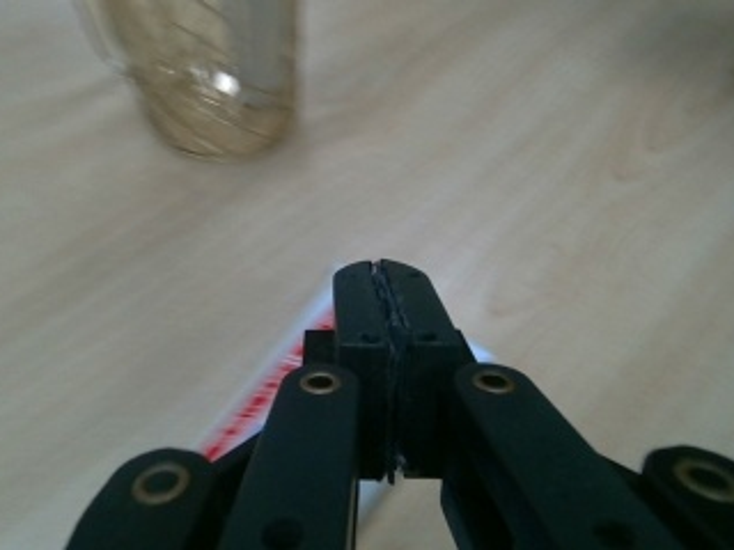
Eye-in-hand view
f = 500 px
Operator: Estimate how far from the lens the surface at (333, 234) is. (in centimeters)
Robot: 19.7 cm
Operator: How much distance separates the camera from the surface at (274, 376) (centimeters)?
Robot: 16.4 cm
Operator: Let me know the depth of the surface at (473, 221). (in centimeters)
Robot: 20.8 cm
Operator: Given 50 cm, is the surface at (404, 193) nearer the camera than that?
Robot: yes
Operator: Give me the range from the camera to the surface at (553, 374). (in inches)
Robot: 7.0 in
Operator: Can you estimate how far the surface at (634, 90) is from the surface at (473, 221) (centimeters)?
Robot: 13.0 cm
